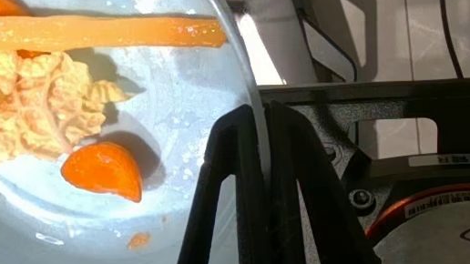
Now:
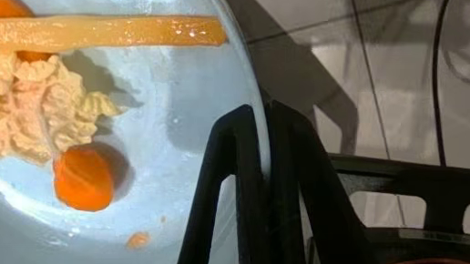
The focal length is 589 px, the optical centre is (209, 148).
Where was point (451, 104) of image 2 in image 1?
[464, 40]
